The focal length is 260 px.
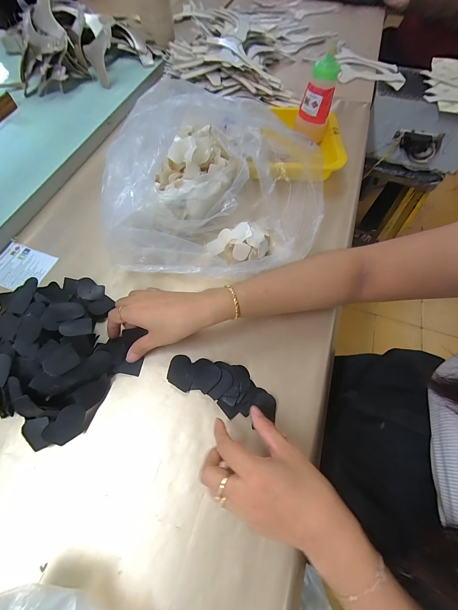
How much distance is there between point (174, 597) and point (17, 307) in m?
0.35

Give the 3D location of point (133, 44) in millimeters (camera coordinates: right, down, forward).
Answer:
(-232, -631, 641)

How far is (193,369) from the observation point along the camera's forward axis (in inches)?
13.31

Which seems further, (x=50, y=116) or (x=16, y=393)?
(x=50, y=116)

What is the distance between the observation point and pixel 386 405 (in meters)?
0.38

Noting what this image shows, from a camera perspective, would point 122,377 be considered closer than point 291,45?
Yes

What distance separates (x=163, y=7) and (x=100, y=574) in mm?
1037

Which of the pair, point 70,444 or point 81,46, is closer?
point 70,444

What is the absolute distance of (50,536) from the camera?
269 mm

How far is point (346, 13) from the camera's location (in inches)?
35.49

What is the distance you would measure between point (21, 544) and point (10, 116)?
2.431 feet

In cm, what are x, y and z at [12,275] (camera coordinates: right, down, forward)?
(-32.8, -4.6, 40.2)

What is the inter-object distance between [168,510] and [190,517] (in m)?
0.03

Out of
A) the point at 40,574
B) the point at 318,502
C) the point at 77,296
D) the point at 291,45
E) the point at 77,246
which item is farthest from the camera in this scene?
the point at 291,45

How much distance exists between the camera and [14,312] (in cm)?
32.1

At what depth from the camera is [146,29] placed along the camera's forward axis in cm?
68.1

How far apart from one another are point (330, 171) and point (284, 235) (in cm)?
16.2

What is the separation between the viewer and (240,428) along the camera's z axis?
1.035 ft

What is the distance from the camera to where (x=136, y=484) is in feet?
0.95

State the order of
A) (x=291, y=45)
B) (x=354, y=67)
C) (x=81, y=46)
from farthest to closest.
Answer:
(x=291, y=45) → (x=354, y=67) → (x=81, y=46)

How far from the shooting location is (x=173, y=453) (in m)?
0.30

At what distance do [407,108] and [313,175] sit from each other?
47.7 cm

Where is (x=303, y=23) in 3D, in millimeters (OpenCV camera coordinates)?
(233, -886, 832)
